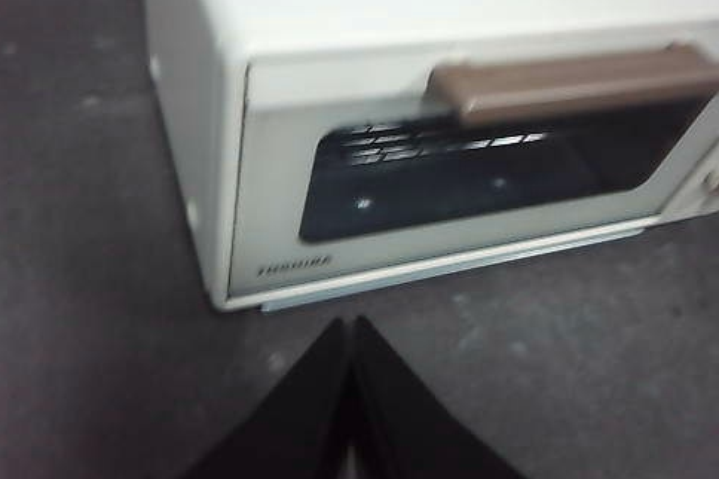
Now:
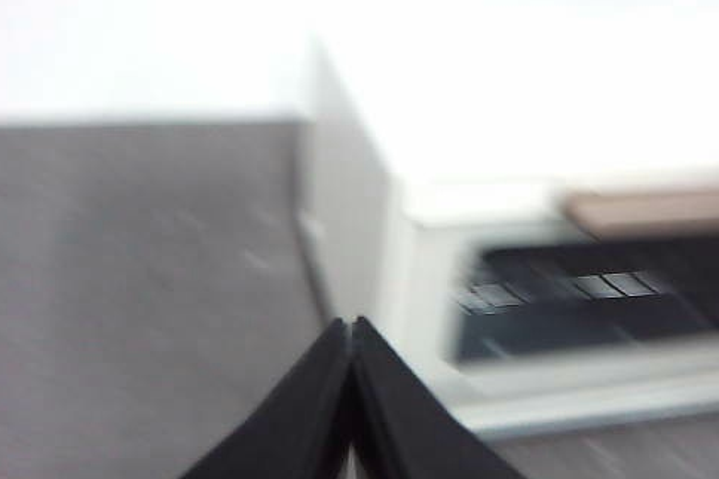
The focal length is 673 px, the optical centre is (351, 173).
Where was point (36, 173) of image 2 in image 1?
out of view
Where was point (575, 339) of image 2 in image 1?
[446, 217]
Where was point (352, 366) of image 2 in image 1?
on the gripper
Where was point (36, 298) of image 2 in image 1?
out of view
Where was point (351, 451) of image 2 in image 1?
on the gripper
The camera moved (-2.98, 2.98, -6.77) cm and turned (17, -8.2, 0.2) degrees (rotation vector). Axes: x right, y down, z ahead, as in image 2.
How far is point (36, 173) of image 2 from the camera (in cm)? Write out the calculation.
In image 1: out of view, so can't triangulate
Estimated depth ≈ 64.0 cm
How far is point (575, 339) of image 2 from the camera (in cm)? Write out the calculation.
In image 1: (446, 217)
Lens distortion: small
Without the rotation = (446, 217) rotated by (-17, 8.2, -0.2) degrees = (558, 433)
Shift in y = 433 - 339 = 94 px
Pixels from centre = 433 - 173 = 260 px
Depth = (focal length × move down - pixels from centre × move ahead) / shift = (673 × 2.98 - 260 × (-6.77)) / 94 = (2005.54 - (-1760.2)) / 94 = 3765.74 / 94 = 40.1 cm
